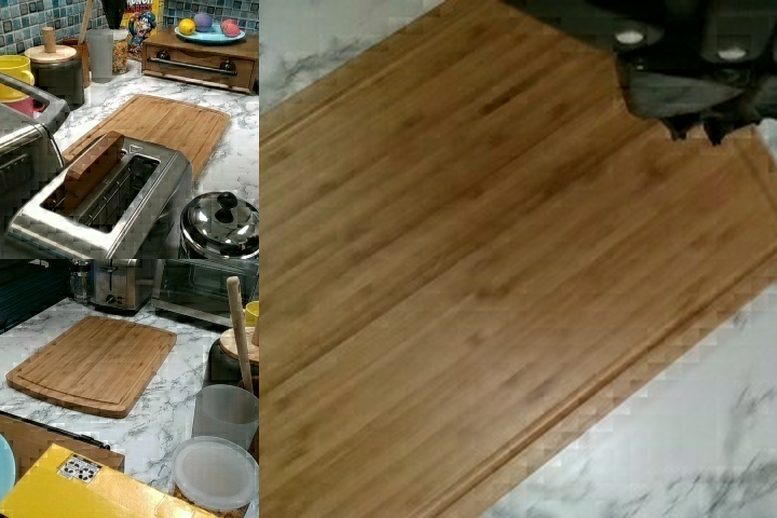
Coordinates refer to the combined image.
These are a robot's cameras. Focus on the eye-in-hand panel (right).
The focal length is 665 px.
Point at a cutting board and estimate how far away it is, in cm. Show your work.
Pixel: (434, 314)
Opposite edges: (327, 77), (559, 448)
Apparent span = sqrt((559 - 327)**2 + (448 - 77)**2) = 438 px
Actual span ~ 29.6 cm
Distance from the camera = focal length * actual span / apparent span = 665 * 29.6 / 438 = 44.9 cm
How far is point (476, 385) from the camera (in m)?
0.42
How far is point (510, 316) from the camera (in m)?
0.43
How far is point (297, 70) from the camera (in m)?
0.48
